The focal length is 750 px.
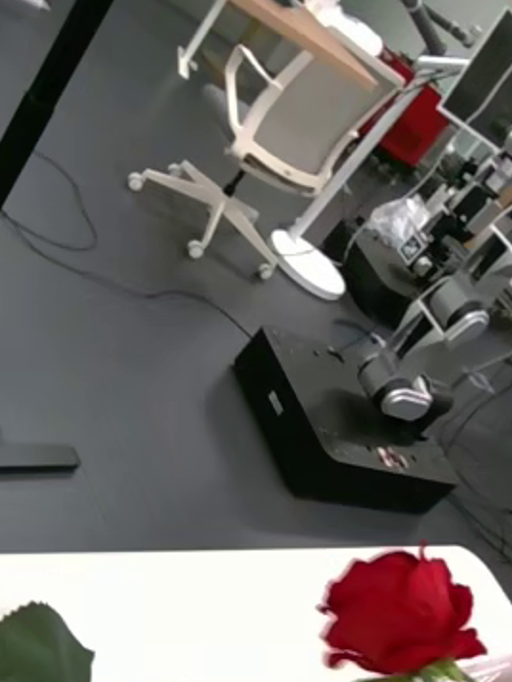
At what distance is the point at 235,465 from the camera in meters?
2.253

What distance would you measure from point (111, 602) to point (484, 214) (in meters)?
2.245

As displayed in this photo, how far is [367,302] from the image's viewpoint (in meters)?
4.050

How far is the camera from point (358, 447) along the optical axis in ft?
7.903

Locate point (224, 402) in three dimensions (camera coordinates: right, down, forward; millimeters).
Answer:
(-101, 205, 2480)

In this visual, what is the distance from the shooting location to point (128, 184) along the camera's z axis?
331.9 centimetres

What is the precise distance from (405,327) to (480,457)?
4.008 ft

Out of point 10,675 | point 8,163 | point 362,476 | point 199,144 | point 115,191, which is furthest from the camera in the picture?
point 199,144

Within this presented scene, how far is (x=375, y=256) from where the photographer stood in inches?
167.53

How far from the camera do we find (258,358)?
260.5cm

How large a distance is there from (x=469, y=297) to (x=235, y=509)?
39.36 inches

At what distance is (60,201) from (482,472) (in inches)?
83.60

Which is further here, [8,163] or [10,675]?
[8,163]

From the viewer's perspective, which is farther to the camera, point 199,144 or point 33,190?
point 199,144

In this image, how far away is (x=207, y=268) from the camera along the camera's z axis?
3.183 m

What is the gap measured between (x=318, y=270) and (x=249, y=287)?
69.0 cm

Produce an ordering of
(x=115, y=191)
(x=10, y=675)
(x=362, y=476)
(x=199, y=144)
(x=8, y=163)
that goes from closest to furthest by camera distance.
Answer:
(x=10, y=675), (x=8, y=163), (x=362, y=476), (x=115, y=191), (x=199, y=144)

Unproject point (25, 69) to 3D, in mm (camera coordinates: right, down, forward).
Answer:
(-1027, -1211, 3503)

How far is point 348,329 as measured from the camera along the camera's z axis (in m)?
3.697

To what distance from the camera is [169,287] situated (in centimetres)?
284.5

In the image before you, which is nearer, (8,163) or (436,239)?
(8,163)

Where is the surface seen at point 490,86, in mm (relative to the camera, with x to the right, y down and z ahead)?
(978, -1057, 3161)

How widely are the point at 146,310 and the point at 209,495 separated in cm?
81.0
